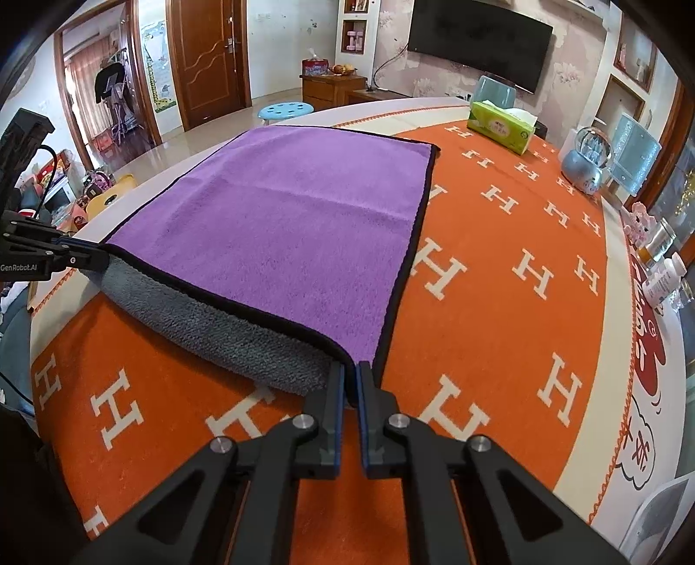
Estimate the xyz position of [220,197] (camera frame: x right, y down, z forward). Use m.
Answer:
(-0.130, -0.102, 0.231)

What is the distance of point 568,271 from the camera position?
222 mm

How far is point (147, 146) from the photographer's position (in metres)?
1.929

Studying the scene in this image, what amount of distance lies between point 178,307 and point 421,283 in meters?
0.170

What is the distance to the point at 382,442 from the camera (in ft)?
0.222

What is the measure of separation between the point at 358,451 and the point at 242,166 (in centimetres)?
30.2

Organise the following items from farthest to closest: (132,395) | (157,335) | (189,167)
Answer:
1. (189,167)
2. (157,335)
3. (132,395)

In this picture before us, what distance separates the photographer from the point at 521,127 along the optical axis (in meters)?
0.351

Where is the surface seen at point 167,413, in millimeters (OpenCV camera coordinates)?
(-114, 72, 127)

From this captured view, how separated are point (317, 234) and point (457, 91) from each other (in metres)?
2.267

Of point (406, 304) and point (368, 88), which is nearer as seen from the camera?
point (406, 304)

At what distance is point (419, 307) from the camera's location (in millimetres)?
183

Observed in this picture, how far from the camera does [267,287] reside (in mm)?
178

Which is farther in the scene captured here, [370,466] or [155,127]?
[155,127]

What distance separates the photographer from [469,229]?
236mm

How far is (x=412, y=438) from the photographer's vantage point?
2.54 inches

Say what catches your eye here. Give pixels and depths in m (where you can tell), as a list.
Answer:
- snow globe (584,163)
- green tissue box (500,126): 0.380 m

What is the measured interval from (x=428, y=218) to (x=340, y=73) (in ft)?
8.140
